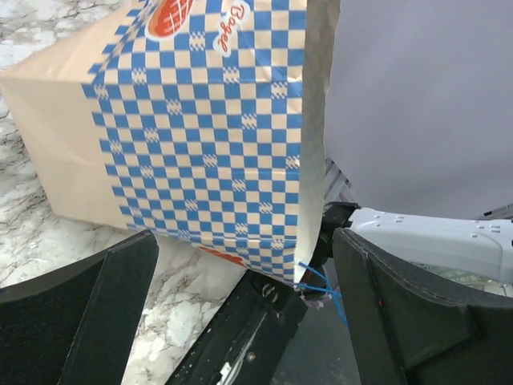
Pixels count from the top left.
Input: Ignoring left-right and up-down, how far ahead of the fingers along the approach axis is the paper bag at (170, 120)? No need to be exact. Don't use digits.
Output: eleven centimetres
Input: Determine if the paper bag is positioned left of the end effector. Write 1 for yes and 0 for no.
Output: 1
